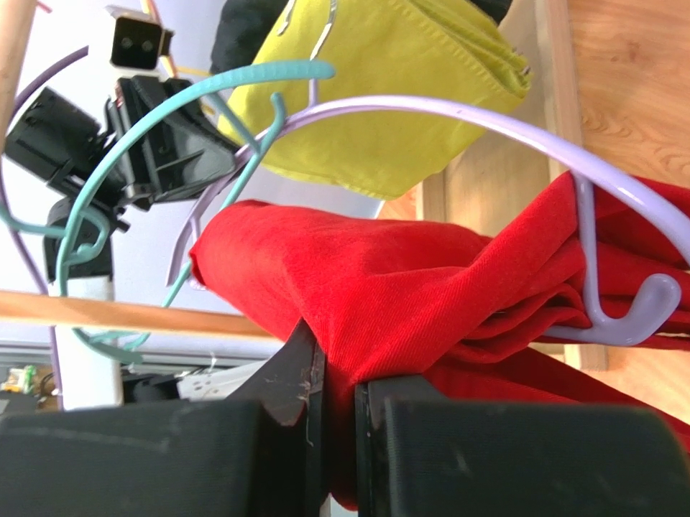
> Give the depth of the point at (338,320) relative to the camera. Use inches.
4
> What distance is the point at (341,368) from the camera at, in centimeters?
9
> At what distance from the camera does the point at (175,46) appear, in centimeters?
65
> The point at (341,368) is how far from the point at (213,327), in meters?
0.28
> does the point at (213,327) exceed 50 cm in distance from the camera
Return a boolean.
False
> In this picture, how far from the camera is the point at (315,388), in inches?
3
